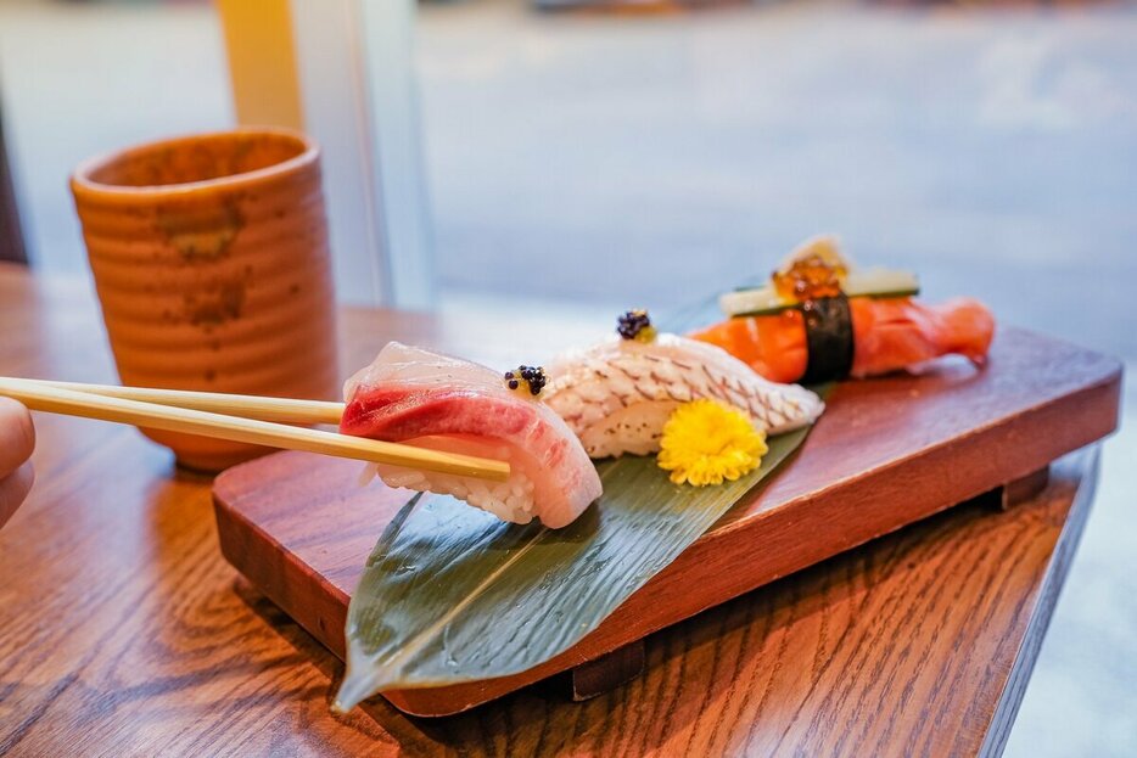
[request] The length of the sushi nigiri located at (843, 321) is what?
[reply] 8.4 cm
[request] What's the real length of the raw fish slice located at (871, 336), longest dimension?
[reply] 8.2 cm
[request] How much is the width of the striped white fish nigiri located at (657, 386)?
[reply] 3.0 cm
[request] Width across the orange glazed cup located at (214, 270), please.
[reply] 6.4 cm
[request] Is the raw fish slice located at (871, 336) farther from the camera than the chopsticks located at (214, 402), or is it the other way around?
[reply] The raw fish slice
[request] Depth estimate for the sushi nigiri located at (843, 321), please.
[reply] 48.5 cm
